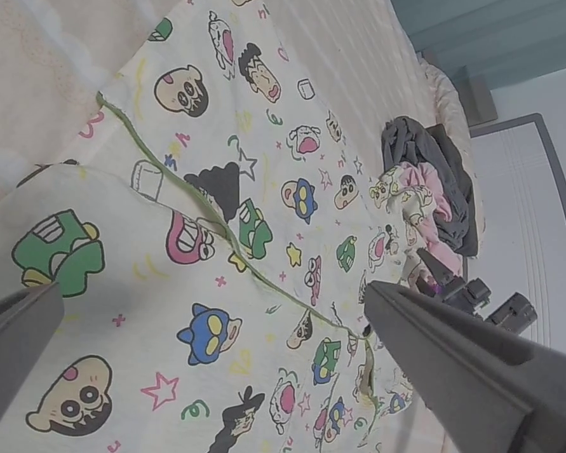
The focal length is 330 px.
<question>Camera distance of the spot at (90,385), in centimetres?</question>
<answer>15.3 centimeters.</answer>
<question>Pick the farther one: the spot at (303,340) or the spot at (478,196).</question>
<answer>The spot at (478,196).</answer>
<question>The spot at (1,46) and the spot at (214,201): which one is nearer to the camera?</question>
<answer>The spot at (1,46).</answer>
